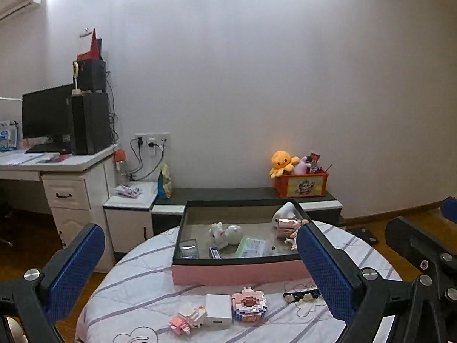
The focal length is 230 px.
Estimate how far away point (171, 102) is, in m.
1.479
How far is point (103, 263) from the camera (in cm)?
121.9
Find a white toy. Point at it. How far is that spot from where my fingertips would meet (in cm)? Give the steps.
Where the fingertips would meet: pixel (198, 218), depth ≈ 13.1 cm
White toy: pixel (232, 235), depth ≈ 43.5 cm
Forward = object depth - fingertip depth = 43.5 - 13.1 = 30.4 cm
Right of the fingertips ≈ 6.7 cm
Down from the fingertips ≈ 11.7 cm
Straight-line distance = √(forward² + right² + down²) = √(30.4² + 6.7² + 11.7²) = 33.3 cm
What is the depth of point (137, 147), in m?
1.551
